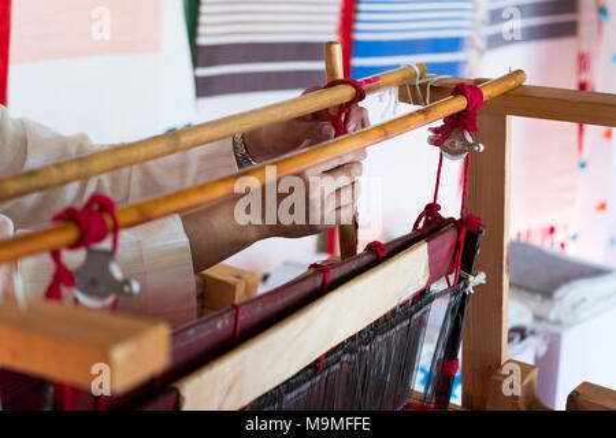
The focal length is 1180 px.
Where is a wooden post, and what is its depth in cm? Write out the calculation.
Position in the image: (489, 260)
Opposite edges: (481, 408), (497, 115)
Apparent span = √((497 − 481)² + (408 − 115)²) = 293 px
True span ≈ 41.0 cm
Distance = focal length × true span / apparent span = 1180 × 41.0 / 293 = 165.1 cm
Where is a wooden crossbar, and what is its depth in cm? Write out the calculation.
Position in the image: (314, 327)
Opposite edges: (182, 407), (456, 237)
Apparent span = √((456 − 182)² + (407 − 237)²) = 322 px
True span ≈ 33.1 cm
Distance = focal length × true span / apparent span = 1180 × 33.1 / 322 = 121.3 cm
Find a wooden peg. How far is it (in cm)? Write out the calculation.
Position in the image: (338, 74)
Opposite edges: (333, 41), (347, 258)
Apparent span = √((347 − 333)² + (258 − 41)²) = 217 px
True span ≈ 27.7 cm
Distance = focal length × true span / apparent span = 1180 × 27.7 / 217 = 150.6 cm
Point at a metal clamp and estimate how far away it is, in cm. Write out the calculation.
Position in the image: (101, 279)
Opposite edges: (80, 267), (134, 294)
Apparent span = √((134 − 80)² + (294 − 267)²) = 60 px
True span ≈ 5.4 cm
Distance = focal length × true span / apparent span = 1180 × 5.4 / 60 = 106.2 cm
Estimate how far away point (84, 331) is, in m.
0.924
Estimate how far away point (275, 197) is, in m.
1.456
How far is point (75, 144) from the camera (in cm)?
172.0
